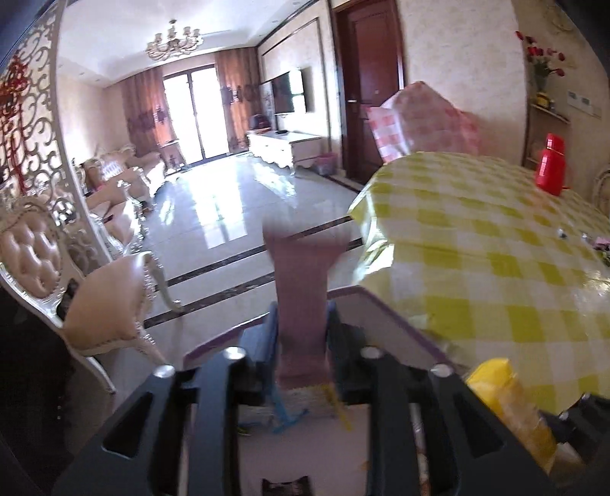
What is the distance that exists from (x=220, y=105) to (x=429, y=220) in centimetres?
516.0

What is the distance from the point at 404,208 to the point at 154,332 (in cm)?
147.8

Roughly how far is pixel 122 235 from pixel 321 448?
202.8 cm

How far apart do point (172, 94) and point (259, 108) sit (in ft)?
6.479

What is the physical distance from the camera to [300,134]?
327.9cm

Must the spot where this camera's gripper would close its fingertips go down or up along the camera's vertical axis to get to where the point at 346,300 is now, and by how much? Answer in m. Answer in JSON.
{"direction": "down", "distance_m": 0.029}

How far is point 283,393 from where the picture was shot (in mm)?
256

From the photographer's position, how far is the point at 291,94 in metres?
3.137

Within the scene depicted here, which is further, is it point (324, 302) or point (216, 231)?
point (216, 231)

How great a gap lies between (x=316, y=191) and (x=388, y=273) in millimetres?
2412

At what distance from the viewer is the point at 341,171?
114.90 inches

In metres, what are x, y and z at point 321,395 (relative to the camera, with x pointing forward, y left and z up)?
(0.249, -0.021, -0.177)

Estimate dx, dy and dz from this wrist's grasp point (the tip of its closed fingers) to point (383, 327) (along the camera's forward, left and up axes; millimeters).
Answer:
(123, -92, -54)

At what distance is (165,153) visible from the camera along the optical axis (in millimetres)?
4003

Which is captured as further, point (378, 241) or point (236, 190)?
point (236, 190)

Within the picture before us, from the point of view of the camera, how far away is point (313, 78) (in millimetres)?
2528

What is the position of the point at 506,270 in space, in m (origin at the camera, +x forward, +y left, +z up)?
(0.256, -0.303, -0.030)

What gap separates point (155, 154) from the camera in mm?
3685

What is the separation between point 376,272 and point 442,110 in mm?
1376

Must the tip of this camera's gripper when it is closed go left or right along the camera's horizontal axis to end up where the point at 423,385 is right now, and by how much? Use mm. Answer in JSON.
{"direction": "right", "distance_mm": 42}

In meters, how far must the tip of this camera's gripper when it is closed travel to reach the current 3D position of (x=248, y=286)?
1.402

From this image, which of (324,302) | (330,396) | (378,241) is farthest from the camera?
(378,241)

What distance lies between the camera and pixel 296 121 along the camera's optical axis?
342.5 centimetres

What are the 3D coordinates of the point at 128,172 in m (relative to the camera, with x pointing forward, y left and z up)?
(2.344, 2.338, 1.042)

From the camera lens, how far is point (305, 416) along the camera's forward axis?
0.749 feet

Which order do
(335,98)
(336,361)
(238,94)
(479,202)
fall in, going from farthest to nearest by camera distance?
(238,94) > (335,98) > (479,202) > (336,361)

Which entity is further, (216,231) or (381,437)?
(216,231)
